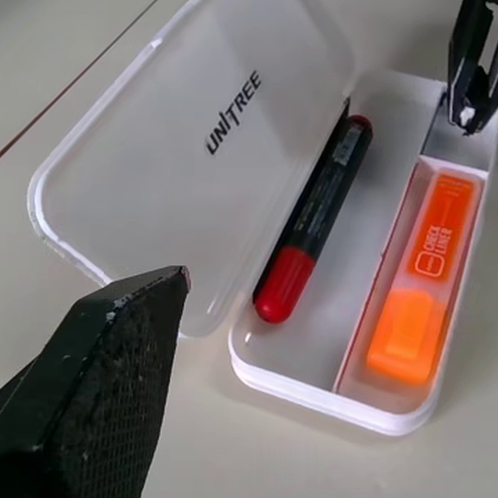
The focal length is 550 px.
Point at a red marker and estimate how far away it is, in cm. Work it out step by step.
Location: (305, 235)
Opposite edges: (295, 210), (331, 227)
Size in the image = √((331 - 295)² + (227 - 210)²) = 40 px
Actual size ≈ 1.9 cm
Distance from the camera = focal length × actual size / size in the image = 550 × 1.9 / 40 = 26.1 cm
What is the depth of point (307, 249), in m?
0.24
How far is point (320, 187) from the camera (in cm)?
26.3
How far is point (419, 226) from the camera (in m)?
0.26
